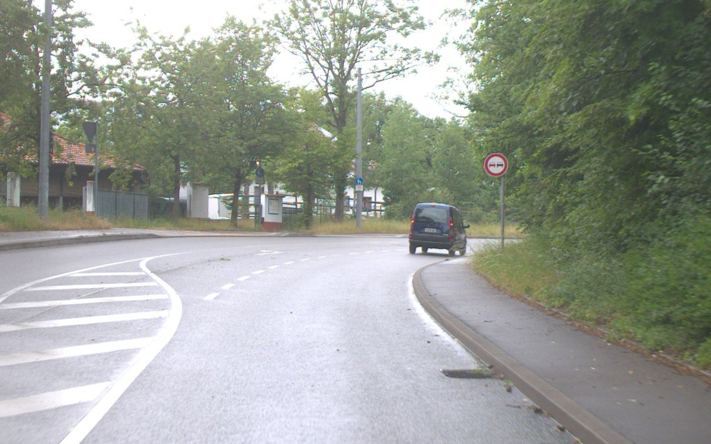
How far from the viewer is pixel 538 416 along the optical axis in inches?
445

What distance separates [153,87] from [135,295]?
29.4 m

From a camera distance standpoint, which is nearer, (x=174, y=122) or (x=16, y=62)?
(x=16, y=62)

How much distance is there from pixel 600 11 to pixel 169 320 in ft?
20.5

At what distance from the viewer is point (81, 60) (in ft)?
167

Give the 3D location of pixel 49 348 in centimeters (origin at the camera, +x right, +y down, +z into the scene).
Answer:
(-291, 119, 1502)

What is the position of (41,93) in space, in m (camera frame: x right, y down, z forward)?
(-8.87, -3.62, 44.62)

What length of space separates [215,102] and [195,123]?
7.24 feet

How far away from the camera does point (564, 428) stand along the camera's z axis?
10815mm

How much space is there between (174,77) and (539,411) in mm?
52652

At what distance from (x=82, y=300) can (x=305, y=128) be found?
49168 millimetres

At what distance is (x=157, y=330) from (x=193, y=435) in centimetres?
745

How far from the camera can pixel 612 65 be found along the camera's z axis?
19.7 metres

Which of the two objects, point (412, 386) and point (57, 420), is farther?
point (412, 386)

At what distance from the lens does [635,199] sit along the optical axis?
20544mm

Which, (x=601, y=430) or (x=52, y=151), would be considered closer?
(x=601, y=430)

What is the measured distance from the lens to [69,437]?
9.82 meters

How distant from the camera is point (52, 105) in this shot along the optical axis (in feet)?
169

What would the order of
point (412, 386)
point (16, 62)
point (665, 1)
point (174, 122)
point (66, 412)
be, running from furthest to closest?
point (174, 122), point (16, 62), point (665, 1), point (412, 386), point (66, 412)

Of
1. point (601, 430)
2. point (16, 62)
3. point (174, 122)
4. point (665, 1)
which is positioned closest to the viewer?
point (601, 430)

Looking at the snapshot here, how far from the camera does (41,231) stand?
42.3 meters

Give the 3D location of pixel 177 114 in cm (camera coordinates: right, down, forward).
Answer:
(-699, -421, 6207)

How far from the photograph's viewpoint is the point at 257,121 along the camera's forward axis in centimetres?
7072
